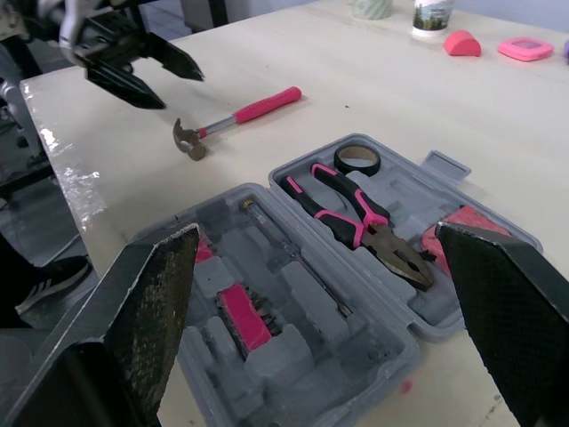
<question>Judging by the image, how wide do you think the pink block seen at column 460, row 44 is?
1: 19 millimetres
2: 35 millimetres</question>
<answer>2</answer>
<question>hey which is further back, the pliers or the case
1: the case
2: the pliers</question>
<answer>2</answer>
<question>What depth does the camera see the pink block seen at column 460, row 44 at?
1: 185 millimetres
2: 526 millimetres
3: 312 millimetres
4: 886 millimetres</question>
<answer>2</answer>
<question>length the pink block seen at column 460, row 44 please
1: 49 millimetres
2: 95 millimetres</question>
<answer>1</answer>
